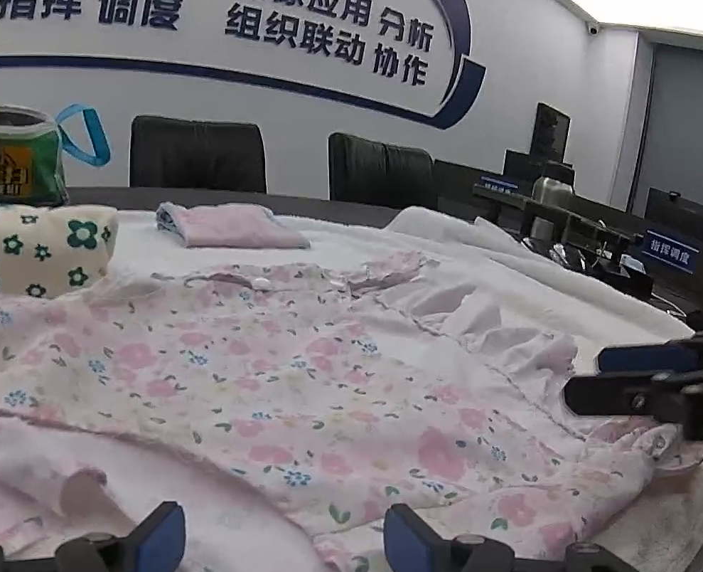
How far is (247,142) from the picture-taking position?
1.912 meters

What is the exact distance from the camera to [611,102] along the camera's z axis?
4083 millimetres

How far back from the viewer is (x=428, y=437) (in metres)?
0.236

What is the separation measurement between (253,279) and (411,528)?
1.157ft

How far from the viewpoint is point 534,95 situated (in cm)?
401.3

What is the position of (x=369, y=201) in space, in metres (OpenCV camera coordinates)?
(0.071, -0.320, 1.991)

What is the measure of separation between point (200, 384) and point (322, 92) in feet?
10.190

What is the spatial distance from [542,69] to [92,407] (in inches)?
179.15

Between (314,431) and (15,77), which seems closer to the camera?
(314,431)

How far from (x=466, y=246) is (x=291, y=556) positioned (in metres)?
0.762

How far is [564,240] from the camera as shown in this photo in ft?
3.412

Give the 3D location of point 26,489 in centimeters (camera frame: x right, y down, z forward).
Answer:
(-11.2, 6.7, 14.8)

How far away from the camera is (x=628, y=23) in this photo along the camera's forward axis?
12.514 feet

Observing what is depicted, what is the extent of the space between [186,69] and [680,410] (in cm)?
291.9

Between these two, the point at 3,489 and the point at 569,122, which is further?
the point at 569,122

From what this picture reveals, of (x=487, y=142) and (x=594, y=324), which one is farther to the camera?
(x=487, y=142)

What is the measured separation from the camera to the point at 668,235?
2348 millimetres

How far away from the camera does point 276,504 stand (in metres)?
0.181

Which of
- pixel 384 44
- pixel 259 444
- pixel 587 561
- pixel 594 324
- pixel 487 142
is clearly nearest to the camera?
pixel 587 561

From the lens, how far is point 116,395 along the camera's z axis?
23.7 cm

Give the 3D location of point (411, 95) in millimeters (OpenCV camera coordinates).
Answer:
(433, -1313, 3455)

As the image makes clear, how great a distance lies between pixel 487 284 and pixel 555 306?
0.315 ft

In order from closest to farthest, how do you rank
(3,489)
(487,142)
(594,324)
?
1. (3,489)
2. (594,324)
3. (487,142)
